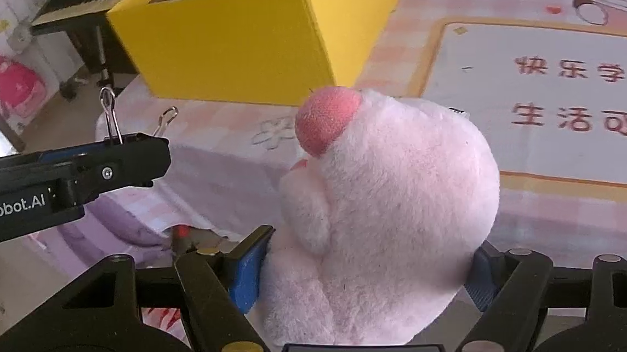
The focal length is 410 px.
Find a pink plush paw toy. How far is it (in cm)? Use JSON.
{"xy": [386, 205], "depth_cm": 10.2}
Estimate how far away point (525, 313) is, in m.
0.065
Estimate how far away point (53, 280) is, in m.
1.197
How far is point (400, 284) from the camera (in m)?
0.105
